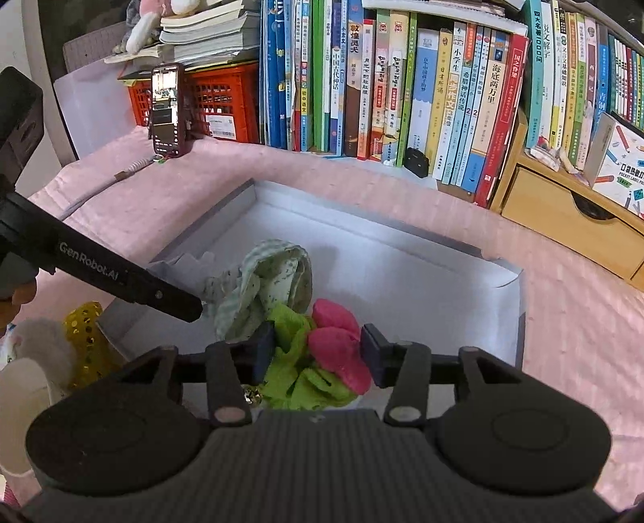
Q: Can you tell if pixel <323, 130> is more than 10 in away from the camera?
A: yep
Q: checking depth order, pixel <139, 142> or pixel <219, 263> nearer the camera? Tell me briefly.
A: Between pixel <139, 142> and pixel <219, 263>, the one that comes first in depth is pixel <219, 263>.
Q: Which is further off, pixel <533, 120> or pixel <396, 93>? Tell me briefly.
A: Of pixel <533, 120> and pixel <396, 93>, the one farther from the camera is pixel <396, 93>.
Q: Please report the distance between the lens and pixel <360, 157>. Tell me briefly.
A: The z-distance from the camera to pixel <360, 157> is 17 in.
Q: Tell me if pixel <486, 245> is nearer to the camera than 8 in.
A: nope
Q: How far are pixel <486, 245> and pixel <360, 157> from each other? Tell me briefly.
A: The estimated distance from pixel <360, 157> to pixel <486, 245> is 9 in.
